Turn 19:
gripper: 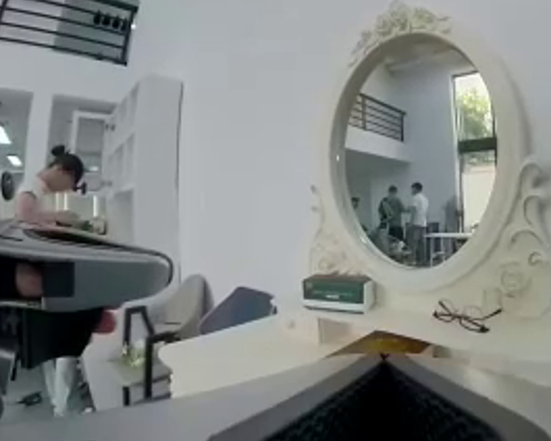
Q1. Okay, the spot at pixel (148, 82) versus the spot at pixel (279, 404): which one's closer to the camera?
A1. the spot at pixel (279, 404)

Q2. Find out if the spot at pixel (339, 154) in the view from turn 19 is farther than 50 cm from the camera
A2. yes

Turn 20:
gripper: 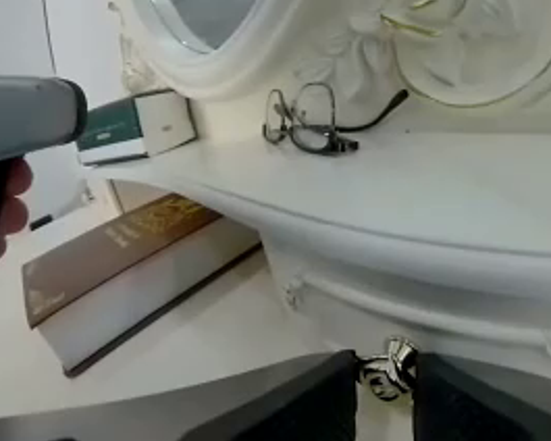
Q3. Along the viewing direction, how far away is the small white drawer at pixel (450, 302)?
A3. 9.1 cm

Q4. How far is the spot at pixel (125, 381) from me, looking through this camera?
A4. 19.4 cm

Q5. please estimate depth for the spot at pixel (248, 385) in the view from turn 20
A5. 8.7 cm

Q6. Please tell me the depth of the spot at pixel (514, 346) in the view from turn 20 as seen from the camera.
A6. 8.0 cm

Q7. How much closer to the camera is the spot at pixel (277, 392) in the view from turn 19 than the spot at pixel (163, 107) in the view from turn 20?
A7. 30.7 cm

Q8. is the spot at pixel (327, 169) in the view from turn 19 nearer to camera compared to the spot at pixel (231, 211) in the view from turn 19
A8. yes

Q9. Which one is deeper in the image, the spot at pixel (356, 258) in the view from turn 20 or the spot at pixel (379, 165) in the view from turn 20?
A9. the spot at pixel (379, 165) in the view from turn 20

